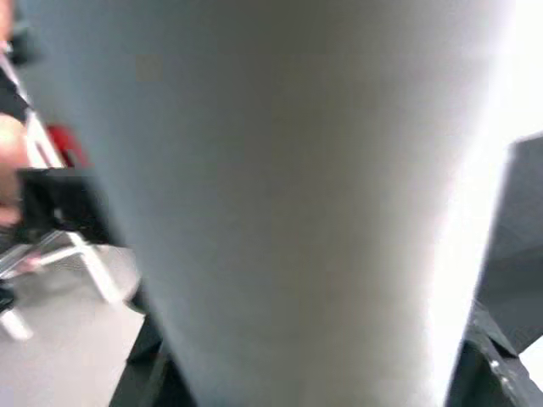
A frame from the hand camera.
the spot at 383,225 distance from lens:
0.058 m.
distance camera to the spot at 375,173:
0.055 m.
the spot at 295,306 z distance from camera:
0.063 m.
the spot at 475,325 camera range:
0.069 m.
